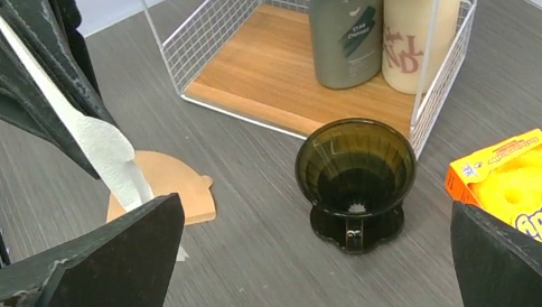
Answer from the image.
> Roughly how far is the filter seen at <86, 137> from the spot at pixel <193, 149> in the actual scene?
About 397 millimetres.
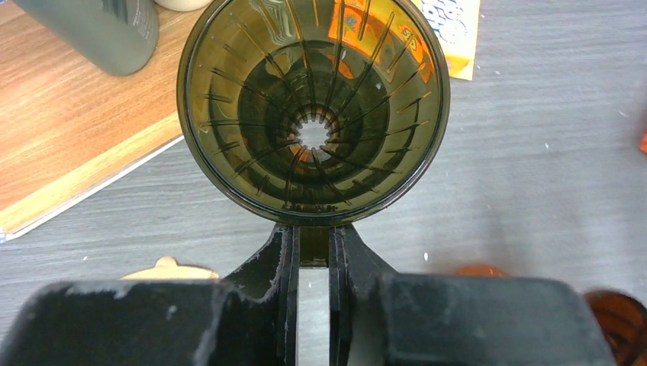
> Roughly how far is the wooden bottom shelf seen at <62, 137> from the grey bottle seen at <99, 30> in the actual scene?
About 114 millimetres.
